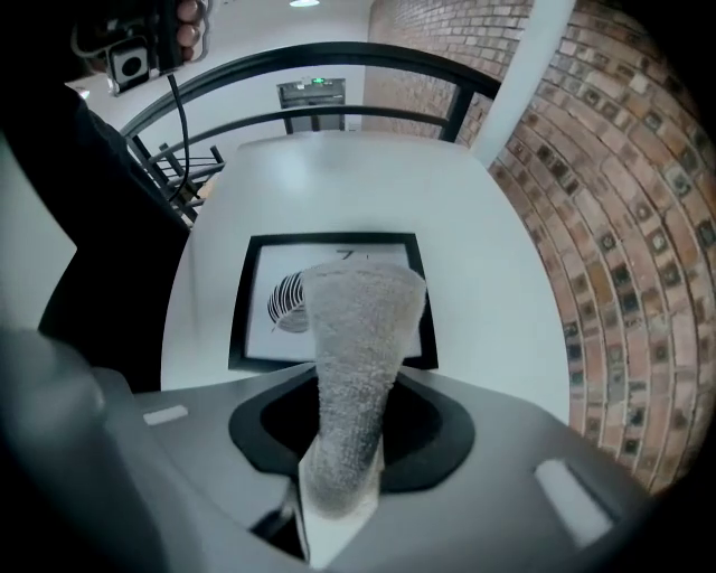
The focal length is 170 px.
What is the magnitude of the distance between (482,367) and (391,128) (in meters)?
2.527

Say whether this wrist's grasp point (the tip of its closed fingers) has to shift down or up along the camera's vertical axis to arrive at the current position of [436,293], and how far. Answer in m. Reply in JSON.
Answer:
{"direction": "up", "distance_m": 0.040}

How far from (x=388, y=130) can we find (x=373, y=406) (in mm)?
2679

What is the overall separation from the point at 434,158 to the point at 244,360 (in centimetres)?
48.0

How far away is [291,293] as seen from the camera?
17.3 centimetres

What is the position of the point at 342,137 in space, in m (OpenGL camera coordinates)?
(-0.033, 0.332, -0.316)

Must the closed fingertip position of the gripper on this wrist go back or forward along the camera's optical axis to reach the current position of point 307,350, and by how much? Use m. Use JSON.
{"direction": "forward", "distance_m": 0.046}

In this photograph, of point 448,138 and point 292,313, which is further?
point 448,138

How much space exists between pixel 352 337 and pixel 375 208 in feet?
0.649

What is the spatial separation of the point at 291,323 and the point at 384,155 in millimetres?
346

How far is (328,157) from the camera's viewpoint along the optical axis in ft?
0.908

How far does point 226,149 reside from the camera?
2.856 m

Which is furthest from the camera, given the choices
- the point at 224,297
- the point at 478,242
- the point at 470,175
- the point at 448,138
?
the point at 448,138

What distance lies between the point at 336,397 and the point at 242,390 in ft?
0.149

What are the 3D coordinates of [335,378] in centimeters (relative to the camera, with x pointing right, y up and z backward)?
(-1.1, -4.9, -7.9)

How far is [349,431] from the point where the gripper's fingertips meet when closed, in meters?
0.043

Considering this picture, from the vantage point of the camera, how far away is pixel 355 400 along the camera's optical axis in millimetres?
75

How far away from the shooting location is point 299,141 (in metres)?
0.303

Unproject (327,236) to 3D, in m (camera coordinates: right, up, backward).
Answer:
(-0.038, 0.057, -0.204)

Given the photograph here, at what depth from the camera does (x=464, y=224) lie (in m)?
0.233

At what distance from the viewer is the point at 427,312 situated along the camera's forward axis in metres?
0.176

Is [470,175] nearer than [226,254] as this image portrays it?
No

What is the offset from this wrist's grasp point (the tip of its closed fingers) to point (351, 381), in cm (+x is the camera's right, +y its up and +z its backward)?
(0.4, 0.4, 2.9)

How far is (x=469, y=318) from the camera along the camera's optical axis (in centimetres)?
17.7

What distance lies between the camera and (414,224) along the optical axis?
0.222 metres

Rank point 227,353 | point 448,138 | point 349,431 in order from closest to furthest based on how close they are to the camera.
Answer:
point 349,431 → point 227,353 → point 448,138

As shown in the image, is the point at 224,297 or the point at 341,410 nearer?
the point at 341,410
